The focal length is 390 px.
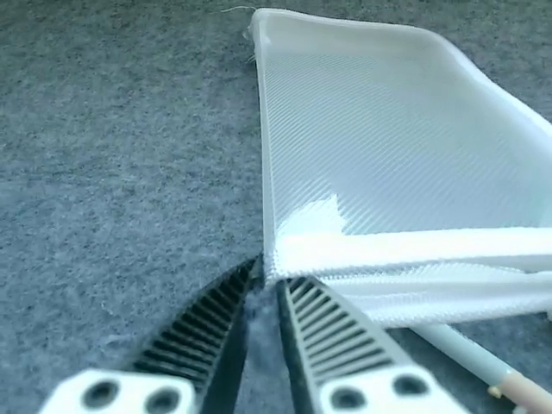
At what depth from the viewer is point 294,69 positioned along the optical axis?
0.833 feet

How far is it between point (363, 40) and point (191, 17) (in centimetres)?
13.4

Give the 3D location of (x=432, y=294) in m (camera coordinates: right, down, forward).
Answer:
(0.049, 0.027, 0.121)

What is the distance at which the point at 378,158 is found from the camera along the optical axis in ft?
0.681

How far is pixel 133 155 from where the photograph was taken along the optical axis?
0.238 metres

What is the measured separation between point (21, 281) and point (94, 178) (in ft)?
0.222

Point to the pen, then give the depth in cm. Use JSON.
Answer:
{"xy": [466, 355], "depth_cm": 16.8}

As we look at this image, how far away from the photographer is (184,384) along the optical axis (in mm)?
74

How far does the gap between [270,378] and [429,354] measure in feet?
0.239

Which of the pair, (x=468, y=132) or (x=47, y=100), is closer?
(x=468, y=132)

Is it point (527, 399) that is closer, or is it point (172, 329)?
point (172, 329)

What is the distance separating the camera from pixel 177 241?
20.9 centimetres

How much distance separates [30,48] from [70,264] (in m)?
0.186

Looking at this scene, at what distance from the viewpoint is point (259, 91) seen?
0.262 m

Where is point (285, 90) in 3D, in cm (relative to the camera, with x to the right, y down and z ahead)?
(0.6, -7.4, 24.4)

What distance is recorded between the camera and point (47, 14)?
0.310 metres

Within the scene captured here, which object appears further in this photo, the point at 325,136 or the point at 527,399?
the point at 325,136

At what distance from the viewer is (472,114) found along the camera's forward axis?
8.80 inches
